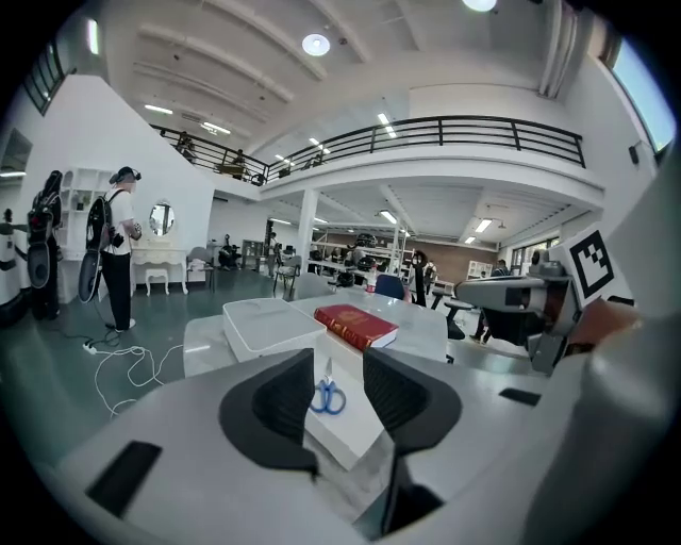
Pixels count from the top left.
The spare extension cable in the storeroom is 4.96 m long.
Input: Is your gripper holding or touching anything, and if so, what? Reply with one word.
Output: Nothing
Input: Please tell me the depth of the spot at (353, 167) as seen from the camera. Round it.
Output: About 2.7 metres.
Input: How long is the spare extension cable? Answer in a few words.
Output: 4.96 m
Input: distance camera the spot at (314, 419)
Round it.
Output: 0.2 metres, roughly.
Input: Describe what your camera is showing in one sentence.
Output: An open gripper is over a table with several objects on it, in a large white room with a railed upper level, chairs and a person standing to the left.
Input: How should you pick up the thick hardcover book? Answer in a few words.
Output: Grip it firmly, keeping it closed
